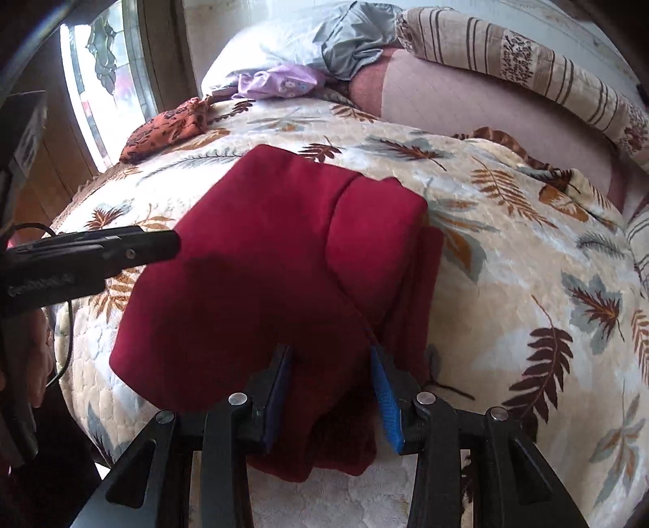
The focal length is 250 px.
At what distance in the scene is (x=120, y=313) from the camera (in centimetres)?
17.8

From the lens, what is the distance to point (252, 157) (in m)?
0.223

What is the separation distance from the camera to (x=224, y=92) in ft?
1.712

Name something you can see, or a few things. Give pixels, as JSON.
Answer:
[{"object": "window", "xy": [106, 73]}]

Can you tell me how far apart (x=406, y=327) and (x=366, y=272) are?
0.041 meters

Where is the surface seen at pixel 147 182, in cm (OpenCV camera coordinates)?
(-32.1, -19.1, 33.4)

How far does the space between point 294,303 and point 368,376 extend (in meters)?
0.052

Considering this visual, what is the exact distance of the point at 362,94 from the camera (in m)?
0.462

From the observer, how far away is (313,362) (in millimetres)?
112

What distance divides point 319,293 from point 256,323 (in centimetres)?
3.6

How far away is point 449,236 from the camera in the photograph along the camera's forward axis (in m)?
0.238

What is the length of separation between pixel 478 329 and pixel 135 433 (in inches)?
10.99

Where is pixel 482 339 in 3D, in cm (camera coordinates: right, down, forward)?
(12.4, 4.0, 16.9)

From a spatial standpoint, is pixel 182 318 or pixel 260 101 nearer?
pixel 182 318

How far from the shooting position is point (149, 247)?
112 mm

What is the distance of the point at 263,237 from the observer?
15.8 cm

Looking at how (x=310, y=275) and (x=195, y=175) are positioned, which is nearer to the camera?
(x=310, y=275)

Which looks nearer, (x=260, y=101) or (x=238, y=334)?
(x=238, y=334)
